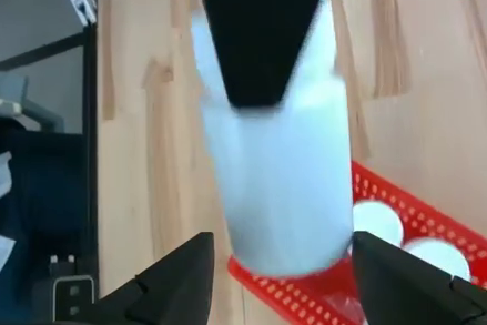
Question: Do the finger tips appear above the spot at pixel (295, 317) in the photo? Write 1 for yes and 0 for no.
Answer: 1

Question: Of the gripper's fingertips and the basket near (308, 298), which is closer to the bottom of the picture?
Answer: the basket near (308, 298)

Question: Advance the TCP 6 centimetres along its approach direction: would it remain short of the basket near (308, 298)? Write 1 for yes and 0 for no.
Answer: 1

